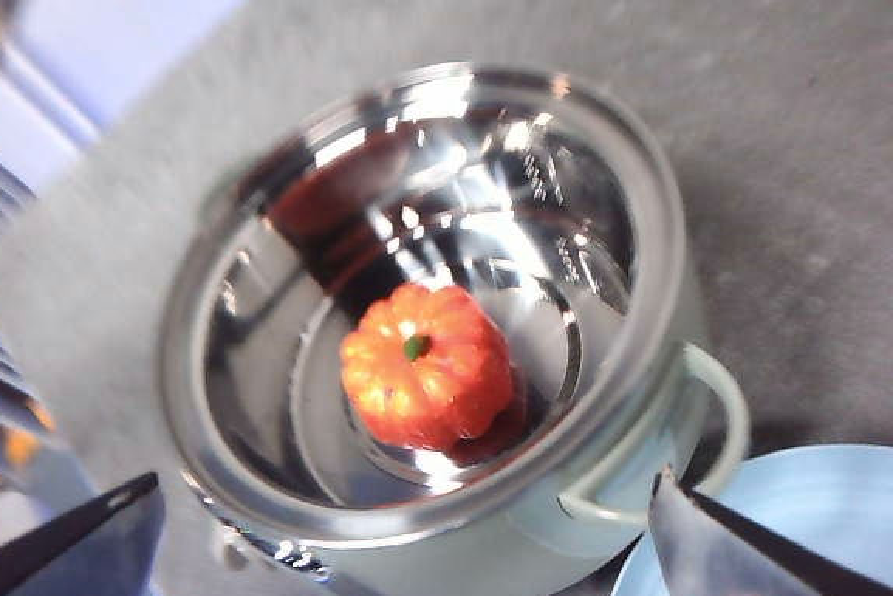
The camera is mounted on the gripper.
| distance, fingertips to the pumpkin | 171 mm |
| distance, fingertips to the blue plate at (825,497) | 254 mm |
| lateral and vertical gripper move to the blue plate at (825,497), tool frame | right: 182 mm, down: 96 mm |
